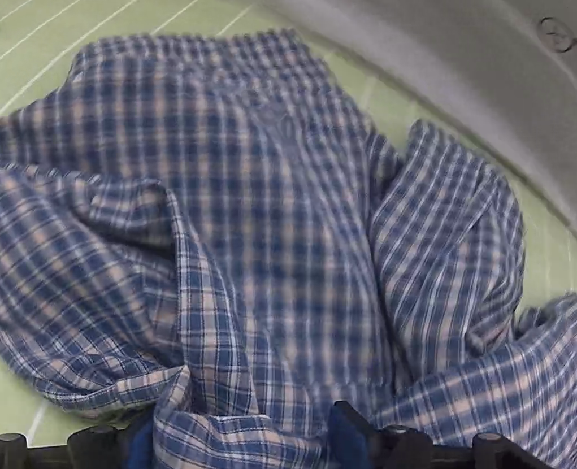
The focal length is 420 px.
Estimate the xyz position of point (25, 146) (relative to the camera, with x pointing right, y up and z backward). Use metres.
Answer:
(-0.110, 0.042, -0.151)

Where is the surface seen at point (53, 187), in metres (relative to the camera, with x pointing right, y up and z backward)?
(-0.088, 0.021, -0.142)

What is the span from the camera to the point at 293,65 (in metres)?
0.242

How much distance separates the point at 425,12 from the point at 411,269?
0.697 ft

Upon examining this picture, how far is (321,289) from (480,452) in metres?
0.103

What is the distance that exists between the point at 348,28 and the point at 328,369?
269 millimetres

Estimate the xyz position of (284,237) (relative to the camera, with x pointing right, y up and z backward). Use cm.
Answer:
(-0.2, -0.1, -17.3)

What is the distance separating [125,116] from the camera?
0.166 m

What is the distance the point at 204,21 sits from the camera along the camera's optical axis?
28.2 cm

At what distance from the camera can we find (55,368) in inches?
4.96

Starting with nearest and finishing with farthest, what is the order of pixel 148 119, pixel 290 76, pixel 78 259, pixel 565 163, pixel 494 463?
pixel 494 463, pixel 78 259, pixel 148 119, pixel 290 76, pixel 565 163

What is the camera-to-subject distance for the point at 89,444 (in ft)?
0.263

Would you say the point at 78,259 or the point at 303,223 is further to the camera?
the point at 303,223

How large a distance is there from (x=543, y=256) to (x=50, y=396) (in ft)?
1.137

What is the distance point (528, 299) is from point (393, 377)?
16.3 centimetres

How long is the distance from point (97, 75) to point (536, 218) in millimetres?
338

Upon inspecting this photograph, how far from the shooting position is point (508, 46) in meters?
0.261

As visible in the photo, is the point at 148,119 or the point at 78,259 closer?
the point at 78,259

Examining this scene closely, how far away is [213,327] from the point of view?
13.5cm

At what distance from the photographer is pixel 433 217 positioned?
208 mm

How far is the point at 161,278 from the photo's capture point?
143mm

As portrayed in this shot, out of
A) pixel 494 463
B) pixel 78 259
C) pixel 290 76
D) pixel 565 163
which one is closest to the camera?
pixel 494 463
